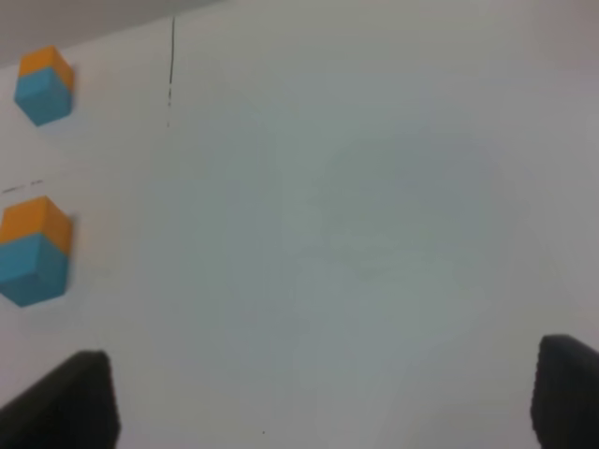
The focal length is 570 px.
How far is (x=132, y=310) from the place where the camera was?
44.8 centimetres

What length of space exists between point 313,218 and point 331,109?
12.2 cm

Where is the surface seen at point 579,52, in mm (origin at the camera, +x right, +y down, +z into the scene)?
(239, -148, 494)

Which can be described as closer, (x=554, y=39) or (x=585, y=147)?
(x=585, y=147)

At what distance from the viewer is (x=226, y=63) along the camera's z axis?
0.606 meters

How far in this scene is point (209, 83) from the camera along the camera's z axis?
0.594 m

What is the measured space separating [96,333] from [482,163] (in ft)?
1.073

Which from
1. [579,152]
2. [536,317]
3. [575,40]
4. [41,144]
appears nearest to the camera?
[536,317]

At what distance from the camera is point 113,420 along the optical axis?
120mm

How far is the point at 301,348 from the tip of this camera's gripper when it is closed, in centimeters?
28.3

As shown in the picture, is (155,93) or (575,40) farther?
(155,93)

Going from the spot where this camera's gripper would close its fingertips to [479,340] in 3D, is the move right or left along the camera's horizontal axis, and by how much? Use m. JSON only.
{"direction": "right", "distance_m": 0.112}

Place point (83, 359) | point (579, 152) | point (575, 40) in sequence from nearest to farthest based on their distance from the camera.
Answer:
point (83, 359), point (579, 152), point (575, 40)

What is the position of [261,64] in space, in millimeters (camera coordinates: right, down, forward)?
(-41, -167, 591)

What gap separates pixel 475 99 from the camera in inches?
19.23

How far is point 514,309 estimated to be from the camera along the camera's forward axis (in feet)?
1.234

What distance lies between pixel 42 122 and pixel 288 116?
0.913 feet

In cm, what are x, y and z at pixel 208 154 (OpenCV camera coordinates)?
(-8.7, -6.6, 53.2)

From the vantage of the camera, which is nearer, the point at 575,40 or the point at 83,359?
the point at 83,359

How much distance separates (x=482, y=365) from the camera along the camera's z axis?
1.186 feet

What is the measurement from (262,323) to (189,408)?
0.249 feet

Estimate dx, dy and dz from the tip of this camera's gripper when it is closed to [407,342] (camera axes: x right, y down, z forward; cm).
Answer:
(6.8, 4.9, 26.1)

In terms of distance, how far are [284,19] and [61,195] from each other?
29.8 centimetres

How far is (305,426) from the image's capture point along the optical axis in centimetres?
36.6

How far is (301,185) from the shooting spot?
482 mm

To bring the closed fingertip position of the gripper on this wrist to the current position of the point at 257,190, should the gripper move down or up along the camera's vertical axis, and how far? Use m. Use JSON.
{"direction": "up", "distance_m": 0.060}

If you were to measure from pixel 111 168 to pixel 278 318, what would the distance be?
9.73 inches
